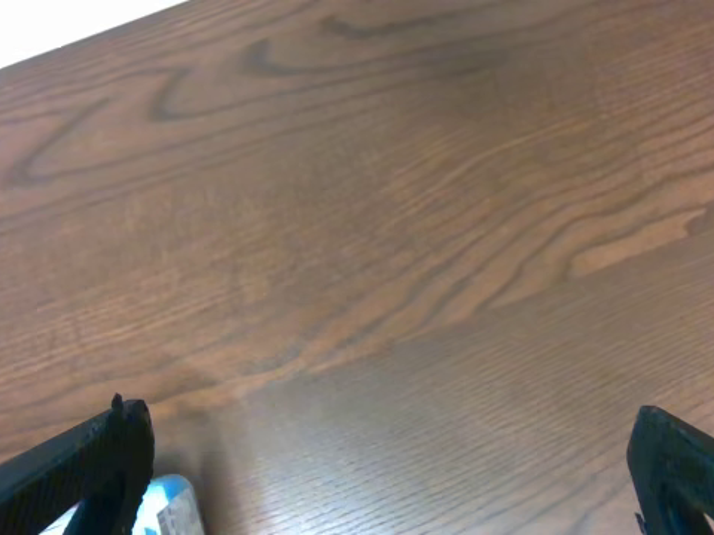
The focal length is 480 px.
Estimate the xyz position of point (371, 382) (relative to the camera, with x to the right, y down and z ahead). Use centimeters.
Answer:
(1.2, 9.0, 37.9)

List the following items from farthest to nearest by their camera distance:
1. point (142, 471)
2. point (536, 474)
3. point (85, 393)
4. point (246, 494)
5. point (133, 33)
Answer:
point (133, 33) > point (85, 393) > point (246, 494) > point (536, 474) > point (142, 471)

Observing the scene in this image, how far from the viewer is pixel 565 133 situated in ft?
1.272

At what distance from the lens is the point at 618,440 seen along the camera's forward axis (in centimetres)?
35.2

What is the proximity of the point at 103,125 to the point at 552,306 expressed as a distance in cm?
41.2

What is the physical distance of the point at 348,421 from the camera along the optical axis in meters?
0.377

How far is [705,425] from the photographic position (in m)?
0.346

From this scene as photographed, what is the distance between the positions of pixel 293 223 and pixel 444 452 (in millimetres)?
217

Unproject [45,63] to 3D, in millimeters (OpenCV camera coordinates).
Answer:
(-280, -185, 451)

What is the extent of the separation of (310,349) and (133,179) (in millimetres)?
213

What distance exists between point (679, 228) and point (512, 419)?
0.666ft

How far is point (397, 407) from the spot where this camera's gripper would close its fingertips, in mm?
291

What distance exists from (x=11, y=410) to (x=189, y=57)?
1.091 feet

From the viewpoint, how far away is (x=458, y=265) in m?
0.383

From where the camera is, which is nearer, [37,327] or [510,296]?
[510,296]

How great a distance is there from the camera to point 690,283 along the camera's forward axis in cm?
36.0

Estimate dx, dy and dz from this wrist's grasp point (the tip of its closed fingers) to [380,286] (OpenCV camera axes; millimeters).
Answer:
(13, -20, 294)

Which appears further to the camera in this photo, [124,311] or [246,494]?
[124,311]

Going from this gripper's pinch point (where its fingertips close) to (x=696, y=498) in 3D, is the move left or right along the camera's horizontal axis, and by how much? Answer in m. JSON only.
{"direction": "right", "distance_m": 0.046}

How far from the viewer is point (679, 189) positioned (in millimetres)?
371

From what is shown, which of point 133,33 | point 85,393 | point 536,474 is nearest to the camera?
point 536,474

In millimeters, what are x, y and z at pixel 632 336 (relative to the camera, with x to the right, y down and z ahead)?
(215, 54, 360)

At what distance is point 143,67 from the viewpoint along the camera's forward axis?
1.442 feet

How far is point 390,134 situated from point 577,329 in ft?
0.719

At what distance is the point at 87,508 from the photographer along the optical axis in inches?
3.33

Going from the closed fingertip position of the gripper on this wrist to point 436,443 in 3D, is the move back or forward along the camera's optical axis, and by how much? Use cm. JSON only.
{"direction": "forward", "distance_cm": 27.3}
